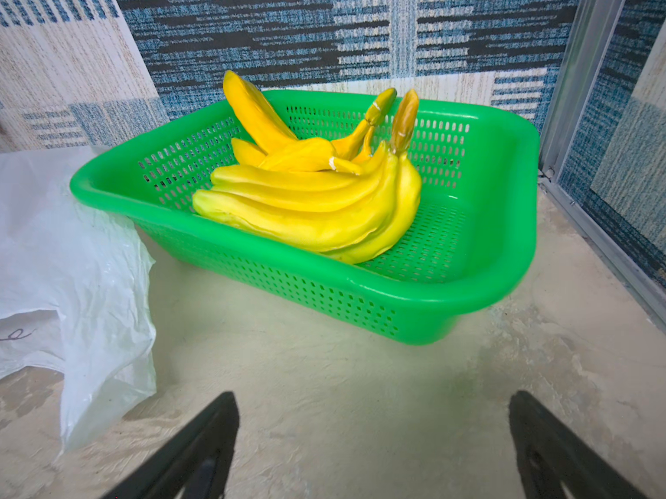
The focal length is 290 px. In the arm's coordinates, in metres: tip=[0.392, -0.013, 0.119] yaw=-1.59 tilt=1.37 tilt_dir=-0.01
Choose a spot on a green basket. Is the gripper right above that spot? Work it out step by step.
Green basket: pixel (412, 299)
Where the gripper would land: below the image
Error right in the image ~ 0.017 m
Error up in the image ~ 0.053 m
Image right, in the arm's axes = (cos(yaw), sin(yaw)) = (cos(-1.59), sin(-1.59)) = (-0.019, -1.000)
Image up, in the arm's axes = (-sin(yaw), cos(yaw)) = (1.000, -0.019)
Move = error right * image right + error up * image up = 0.017 * (-0.019, -1.000) + 0.053 * (1.000, -0.019) = (0.053, -0.018) m
Goal = tip + move = (0.392, -0.013) + (0.053, -0.018) = (0.445, -0.031) m
Length of the move = sqrt(0.053**2 + (-0.018)**2) = 0.056 m
Lined up (within 0.02 m)? 0.056 >= 0.02, so no
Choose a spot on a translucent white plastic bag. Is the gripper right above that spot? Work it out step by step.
Translucent white plastic bag: pixel (30, 240)
Where the gripper would land: below the image
Error right in the image ~ -0.254 m
Error up in the image ~ 0.123 m
Image right, in the arm's axes = (cos(yaw), sin(yaw)) = (cos(-1.59), sin(-1.59)) = (-0.019, -1.000)
Image up, in the arm's axes = (-sin(yaw), cos(yaw)) = (1.000, -0.019)
Move = error right * image right + error up * image up = -0.254 * (-0.019, -1.000) + 0.123 * (1.000, -0.019) = (0.128, 0.252) m
Goal = tip + move = (0.392, -0.013) + (0.128, 0.252) = (0.520, 0.239) m
Length of the move = sqrt(0.128**2 + 0.252**2) = 0.283 m
Lined up (within 0.02 m)? 0.283 >= 0.02, so no
